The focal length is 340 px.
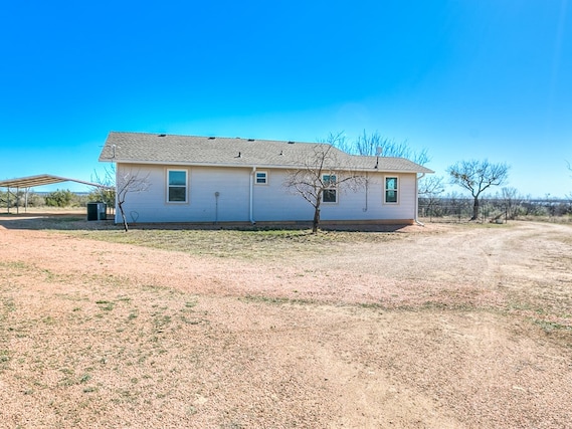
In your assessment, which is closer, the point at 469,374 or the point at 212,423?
the point at 212,423

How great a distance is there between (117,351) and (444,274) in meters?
5.82

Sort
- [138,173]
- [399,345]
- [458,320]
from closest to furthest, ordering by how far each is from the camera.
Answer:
[399,345] → [458,320] → [138,173]

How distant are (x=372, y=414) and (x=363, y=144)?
105 ft

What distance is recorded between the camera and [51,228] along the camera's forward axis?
1168cm

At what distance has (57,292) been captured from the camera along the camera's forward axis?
4.39m

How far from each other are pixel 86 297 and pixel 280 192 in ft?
36.4

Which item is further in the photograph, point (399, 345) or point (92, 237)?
point (92, 237)

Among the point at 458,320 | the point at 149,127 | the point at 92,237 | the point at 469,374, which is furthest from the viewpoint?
the point at 149,127

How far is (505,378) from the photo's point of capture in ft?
9.21

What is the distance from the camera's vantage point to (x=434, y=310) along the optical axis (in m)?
4.46

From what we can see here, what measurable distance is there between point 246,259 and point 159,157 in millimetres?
7672

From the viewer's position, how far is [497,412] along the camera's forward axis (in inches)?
91.6

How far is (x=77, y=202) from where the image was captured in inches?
1179

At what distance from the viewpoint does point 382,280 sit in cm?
601

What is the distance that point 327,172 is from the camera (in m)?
15.1

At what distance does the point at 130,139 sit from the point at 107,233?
584 centimetres

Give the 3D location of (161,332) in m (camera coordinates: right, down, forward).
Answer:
(-1.26, 1.19, 3.45)

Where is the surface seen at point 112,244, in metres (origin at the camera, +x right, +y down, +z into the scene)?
(-4.44, 0.77, 8.68)

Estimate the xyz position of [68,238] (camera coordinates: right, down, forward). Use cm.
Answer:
(-596, 66, 932)

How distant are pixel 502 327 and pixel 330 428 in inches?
114

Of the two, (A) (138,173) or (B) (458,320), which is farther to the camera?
(A) (138,173)

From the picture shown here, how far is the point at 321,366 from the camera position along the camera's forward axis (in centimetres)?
289
